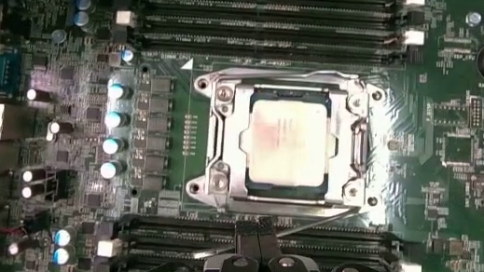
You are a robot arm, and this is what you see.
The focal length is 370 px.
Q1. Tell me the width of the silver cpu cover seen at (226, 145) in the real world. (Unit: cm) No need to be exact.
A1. 8 centimetres.

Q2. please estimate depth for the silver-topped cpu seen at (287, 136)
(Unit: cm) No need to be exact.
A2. 19 centimetres.

